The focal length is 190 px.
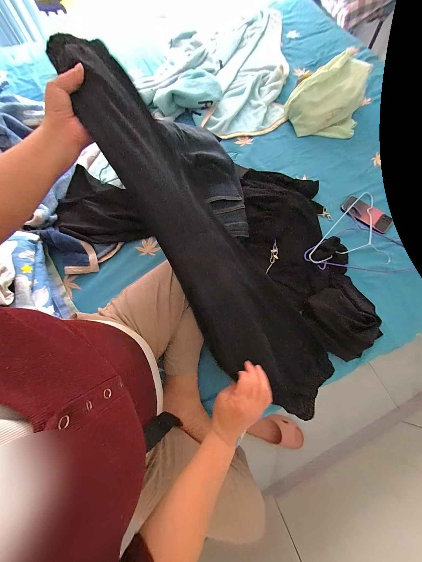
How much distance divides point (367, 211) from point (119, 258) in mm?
852

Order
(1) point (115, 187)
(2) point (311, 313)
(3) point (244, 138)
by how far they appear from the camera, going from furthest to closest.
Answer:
(3) point (244, 138) > (1) point (115, 187) > (2) point (311, 313)

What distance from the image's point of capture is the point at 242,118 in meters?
0.786

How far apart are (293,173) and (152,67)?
0.957m

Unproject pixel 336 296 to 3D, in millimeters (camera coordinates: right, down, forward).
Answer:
(350, 44, 532)

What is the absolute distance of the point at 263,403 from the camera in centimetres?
33.3

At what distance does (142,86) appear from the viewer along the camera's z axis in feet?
2.685

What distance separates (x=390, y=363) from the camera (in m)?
1.139

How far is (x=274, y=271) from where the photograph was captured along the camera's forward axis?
1.827ft

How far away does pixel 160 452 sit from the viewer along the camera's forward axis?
384 mm

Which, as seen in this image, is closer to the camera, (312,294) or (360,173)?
(312,294)

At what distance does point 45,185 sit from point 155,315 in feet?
1.082

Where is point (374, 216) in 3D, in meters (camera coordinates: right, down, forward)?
(0.558, -0.219, 0.649)

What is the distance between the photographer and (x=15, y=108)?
2.347ft

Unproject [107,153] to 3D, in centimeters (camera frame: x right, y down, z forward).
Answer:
(-21.9, -26.9, 40.1)

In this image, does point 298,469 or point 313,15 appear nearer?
point 298,469

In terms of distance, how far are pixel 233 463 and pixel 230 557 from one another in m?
0.449

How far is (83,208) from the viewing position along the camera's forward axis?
2.097 ft

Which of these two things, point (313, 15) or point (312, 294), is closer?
point (312, 294)

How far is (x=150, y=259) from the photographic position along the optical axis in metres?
0.625

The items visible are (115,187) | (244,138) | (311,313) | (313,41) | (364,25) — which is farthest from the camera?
(364,25)

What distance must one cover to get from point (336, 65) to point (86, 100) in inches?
34.92

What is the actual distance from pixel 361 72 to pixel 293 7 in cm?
77.1
